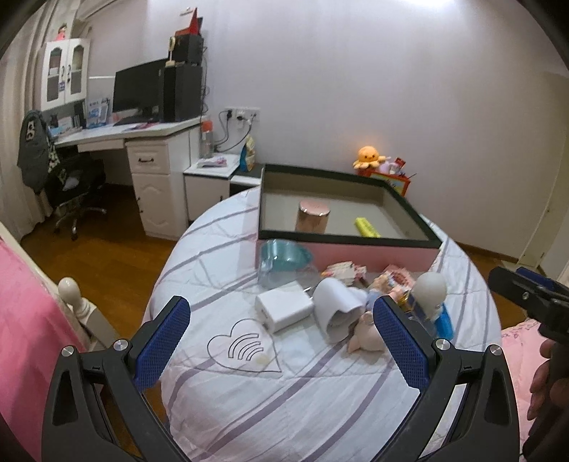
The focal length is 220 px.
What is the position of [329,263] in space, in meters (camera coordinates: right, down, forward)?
(0.058, 0.041, 0.278)

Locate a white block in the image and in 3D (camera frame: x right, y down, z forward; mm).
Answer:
(285, 310), at (1, 77, 207)

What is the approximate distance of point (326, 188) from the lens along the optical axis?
0.47m

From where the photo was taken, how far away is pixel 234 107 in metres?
1.31

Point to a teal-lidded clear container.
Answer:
(283, 261)

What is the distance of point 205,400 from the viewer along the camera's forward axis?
136 mm

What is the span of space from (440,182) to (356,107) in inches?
35.90

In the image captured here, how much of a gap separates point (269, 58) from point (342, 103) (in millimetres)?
565

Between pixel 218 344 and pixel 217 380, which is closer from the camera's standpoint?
pixel 217 380

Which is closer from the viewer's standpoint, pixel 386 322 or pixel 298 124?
pixel 386 322

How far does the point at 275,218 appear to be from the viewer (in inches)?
14.65

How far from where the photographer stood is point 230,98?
1.28 m

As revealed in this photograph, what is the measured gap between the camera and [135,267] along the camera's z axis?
3.553 ft

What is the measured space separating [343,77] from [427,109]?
2.131 feet

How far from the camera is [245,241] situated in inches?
12.37

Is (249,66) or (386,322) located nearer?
(386,322)

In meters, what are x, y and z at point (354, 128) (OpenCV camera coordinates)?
(0.474, -0.690, 1.324)

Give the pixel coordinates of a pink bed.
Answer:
(23, 321)

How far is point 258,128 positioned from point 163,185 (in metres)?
0.73

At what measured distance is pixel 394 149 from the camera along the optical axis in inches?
53.72
